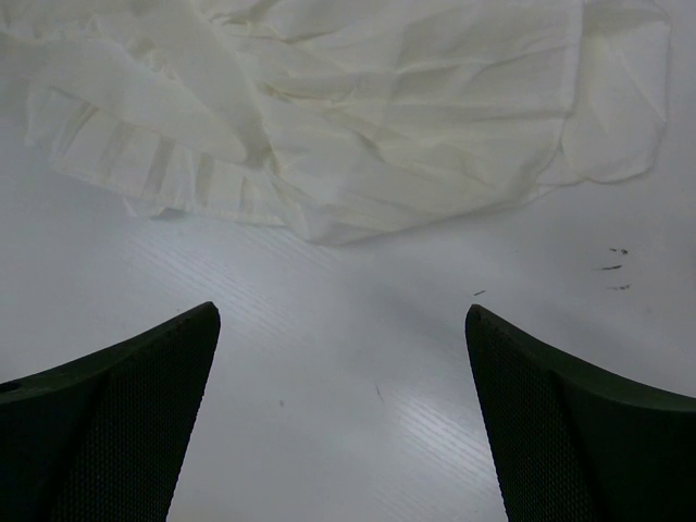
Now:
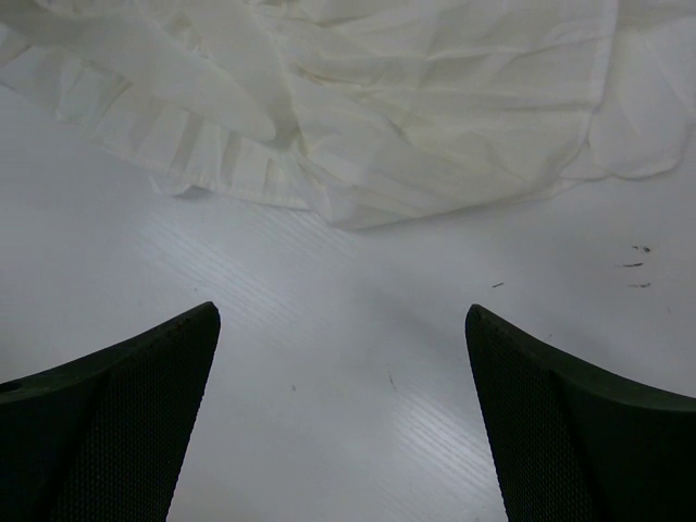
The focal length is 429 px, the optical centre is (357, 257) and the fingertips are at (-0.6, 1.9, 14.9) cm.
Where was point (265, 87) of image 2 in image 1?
[234, 108]
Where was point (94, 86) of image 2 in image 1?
[60, 112]
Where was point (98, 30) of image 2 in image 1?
[61, 56]
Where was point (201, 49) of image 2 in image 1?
[167, 71]
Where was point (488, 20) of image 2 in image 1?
[455, 32]
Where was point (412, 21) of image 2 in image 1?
[379, 35]
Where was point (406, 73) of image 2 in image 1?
[376, 88]
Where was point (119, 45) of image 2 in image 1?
[83, 70]
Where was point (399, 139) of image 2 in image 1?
[371, 155]
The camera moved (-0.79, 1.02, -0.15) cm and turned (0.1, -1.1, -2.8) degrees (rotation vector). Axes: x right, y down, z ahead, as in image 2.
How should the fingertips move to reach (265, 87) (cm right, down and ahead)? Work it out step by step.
Match in image 1: (234, 108)
Lens distortion: small
Without the rotation = (234, 108) rotated by (-0.1, 1.1, 2.8) degrees = (250, 104)
Parallax in y = 104 − 87 = 17 px
Pixels from centre = 104 − 257 = -153 px
Depth = (focal length × move down − pixels from centre × move ahead) / parallax = (429 × 1.02 − (-153) × (-0.15)) / 17 = (437.58 − 22.95) / 17 = 414.63 / 17 = 24.4 cm
Right of the camera = (x − centre x) × depth / focal length = (265 − 357) × 24.4 / 429 = -5.2 cm
Down from the camera = (y − centre y) × depth / focal length = (87 − 257) × 24.4 / 429 = -9.7 cm
From the fingertips = (right, down, depth) − fingertips = (-5.2, -9.7, 24.4) − (-0.6, 1.9, 14.9) = (-4.6, -11.6, 9.5) cm
Is that point where the fingertips would close? no
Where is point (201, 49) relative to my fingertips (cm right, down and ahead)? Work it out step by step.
Match in image 1: (167, 71)
Lens distortion: small
Without the rotation = (167, 71) rotated by (-0.1, 1.1, 2.8) degrees = (186, 65)
Parallax in y = 65 − 49 = 16 px
Pixels from centre = 65 − 257 = -192 px
Depth = (focal length × move down − pixels from centre × move ahead) / parallax = (429 × 1.02 − (-192) × (-0.15)) / 16 = (437.58 − 28.8) / 16 = 408.78 / 16 = 25.5 cm
Right of the camera ≈ -9.4 cm
Down from the camera ≈ -12.6 cm
From the fingertips = (right, down, depth) − fingertips = (-9.4, -12.6, 25.5) − (-0.6, 1.9, 14.9) = (-8.8, -14.5, 10.6) cm
Is that point where the fingertips would close? no
